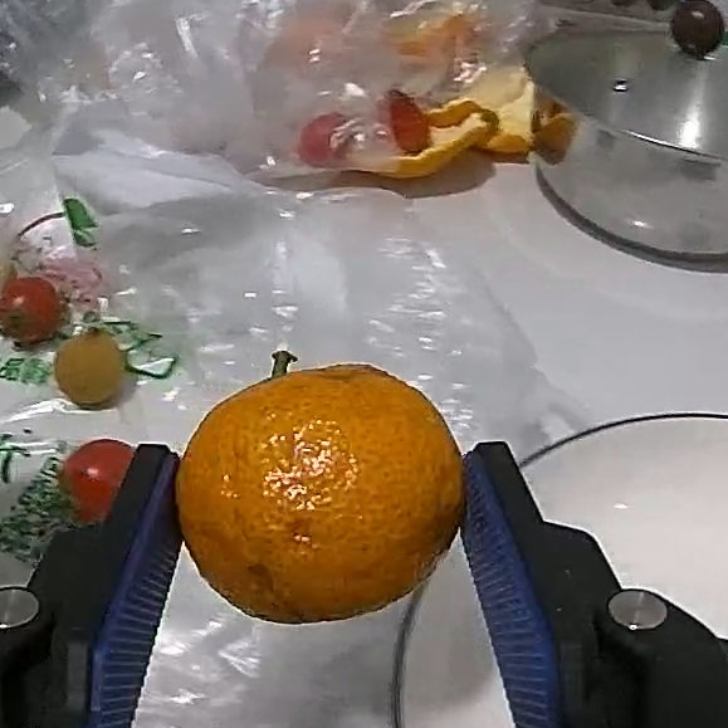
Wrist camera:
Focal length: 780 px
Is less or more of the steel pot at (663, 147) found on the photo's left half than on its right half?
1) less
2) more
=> 1
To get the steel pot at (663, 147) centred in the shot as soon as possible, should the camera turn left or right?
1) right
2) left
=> 1
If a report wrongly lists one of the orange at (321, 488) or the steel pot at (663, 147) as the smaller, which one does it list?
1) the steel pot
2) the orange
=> 1
